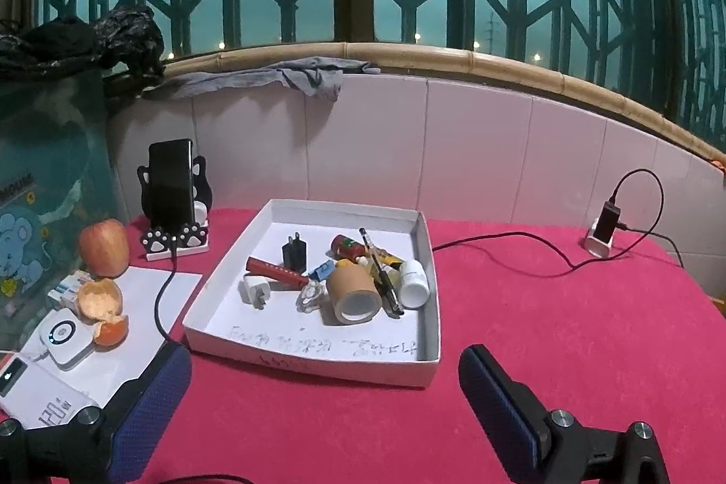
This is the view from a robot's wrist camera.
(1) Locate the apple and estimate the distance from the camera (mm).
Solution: (103, 240), 395 mm
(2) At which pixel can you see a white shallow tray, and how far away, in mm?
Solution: (430, 282), 386 mm
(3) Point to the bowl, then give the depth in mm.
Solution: Not in the image
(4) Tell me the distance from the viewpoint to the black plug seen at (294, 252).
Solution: 419 mm
